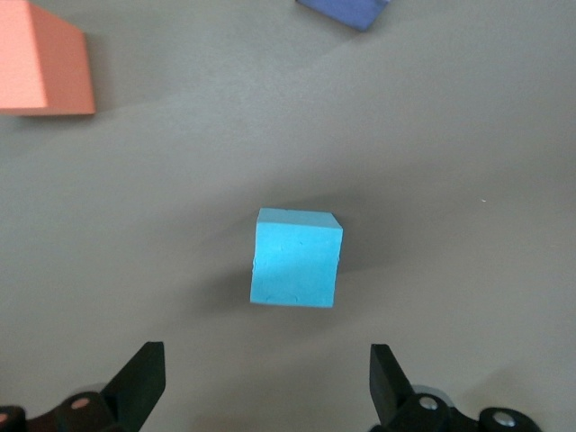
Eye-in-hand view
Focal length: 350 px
Query: Tell me how far into the scene the spot at <206, 76> sits, measured from the camera. Tell me briefly.
Result: From the lens, the spot at <206, 76> is about 27.1 centimeters away.
Query: Looking at this photo, what's the depth of the spot at <187, 93>? Tell me briefly.
Result: The estimated depth of the spot at <187, 93> from the camera is 27.2 centimeters.
Query: What's the length of the vector from the spot at <96, 95> to the spot at <58, 192>? Tell me briefly.
Result: The distance of the spot at <96, 95> from the spot at <58, 192> is about 8.5 centimeters.
Query: camera to the spot at <101, 68> distance pls
Tell me briefly.
Result: Looking through the camera, the spot at <101, 68> is about 26.5 centimeters away.
Query: Is distance camera to the spot at <31, 246> smaller than 20 centimeters?
Result: no
Query: Give me the depth of the spot at <316, 196>. Tell me briefly.
Result: The camera sees the spot at <316, 196> at a depth of 29.6 centimeters.
